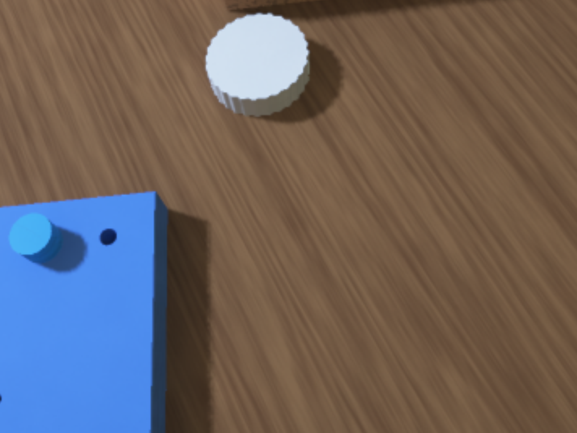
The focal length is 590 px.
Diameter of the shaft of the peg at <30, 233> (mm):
17 mm
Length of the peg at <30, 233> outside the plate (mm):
10 mm
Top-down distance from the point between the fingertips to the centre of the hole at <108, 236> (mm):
113 mm
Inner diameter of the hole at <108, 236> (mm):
7 mm
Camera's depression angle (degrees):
66 deg
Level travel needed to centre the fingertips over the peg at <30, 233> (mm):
131 mm
